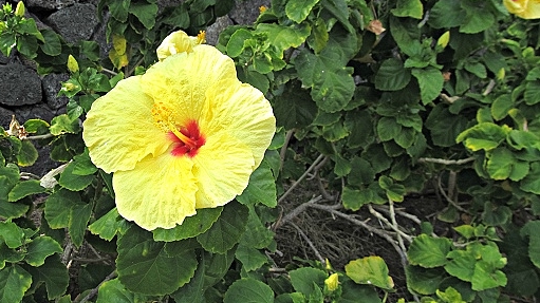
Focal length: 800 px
Input: How far off is the hibiscus petal located at (188, 80) from whoever took this picture? Roughly is fine.
Output: 59 cm.
Input: is the yellow hibiscus flower located at (180, 136) closer than 89 cm to the camera
Output: Yes.
Input: Depth comparison between the thin twig located at (446, 161) and the green leaf located at (151, 264): which is farther?
Output: The thin twig.
Input: Please give distance of the green leaf located at (151, 264) from the hibiscus petal located at (188, 80). Roughly is fine.
Output: 15 cm.
Input: camera to the point at (227, 110) distance pls
Roughly is fine.
Output: 58 cm.
Input: What is the distance between the camera and the point at (410, 6)? Roughly is fine.
Output: 104 cm.
Input: What is the true 3D distance from the yellow hibiscus flower located at (180, 136) to the thin twig located at (446, 161)? Roughly is fine.
Output: 65 cm.
